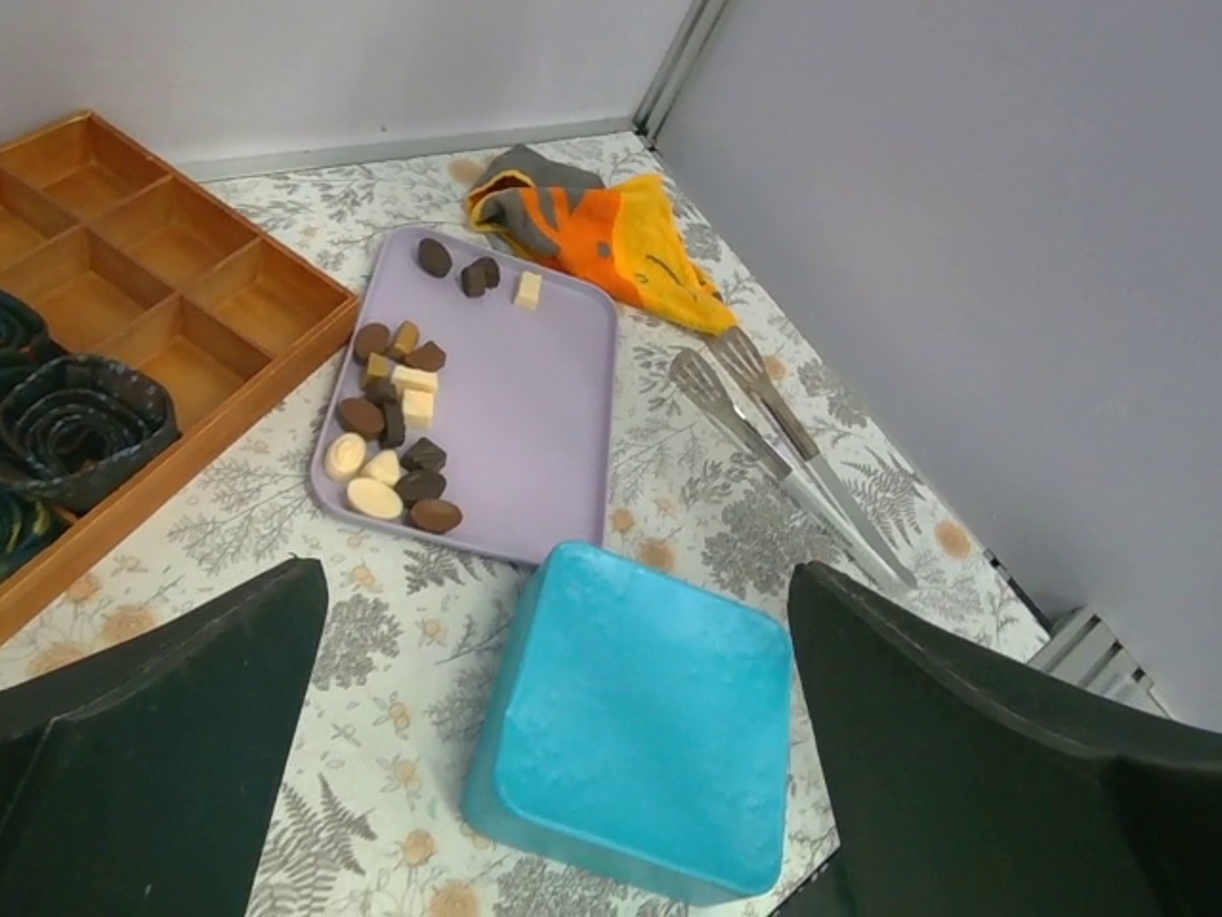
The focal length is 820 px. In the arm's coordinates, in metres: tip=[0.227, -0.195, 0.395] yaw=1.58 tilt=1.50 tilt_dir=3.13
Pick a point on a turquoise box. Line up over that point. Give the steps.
Turquoise box: at (629, 772)
Going straight down, the gripper lands at: (311, 892)
Gap right in the picture ≈ 0.163 m
Gap up in the picture ≈ 0.065 m
Picture right, in the arm's axes = (cos(yaw), sin(yaw)) = (cos(1.58), sin(1.58)) = (-0.009, 1.000)
Picture up, in the arm's axes = (-sin(yaw), cos(yaw)) = (-1.000, -0.009)
Move = gap right * picture right + gap up * picture up = 0.163 * (-0.009, 1.000) + 0.065 * (-1.000, -0.009) = (-0.066, 0.162) m
Target = tip + move = (0.227, -0.195) + (-0.066, 0.162) = (0.161, -0.033) m
Length of the move = sqrt((-0.066)^2 + 0.162^2) = 0.175 m
Already lined up (within 0.02 m)? 0.175 >= 0.02, so no
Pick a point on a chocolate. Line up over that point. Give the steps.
Chocolate: at (432, 514)
Going straight down, the gripper lands at: (311, 892)
Gap right in the picture ≈ 0.037 m
Gap up in the picture ≈ 0.237 m
Picture right, in the arm's axes = (cos(yaw), sin(yaw)) = (cos(1.58), sin(1.58)) = (-0.009, 1.000)
Picture up, in the arm's axes = (-sin(yaw), cos(yaw)) = (-1.000, -0.009)
Move = gap right * picture right + gap up * picture up = 0.037 * (-0.009, 1.000) + 0.237 * (-1.000, -0.009) = (-0.237, 0.035) m
Target = tip + move = (0.227, -0.195) + (-0.237, 0.035) = (-0.010, -0.160) m
Length of the move = sqrt((-0.237)^2 + 0.035^2) = 0.240 m
Already lined up (within 0.02 m)? 0.240 >= 0.02, so no
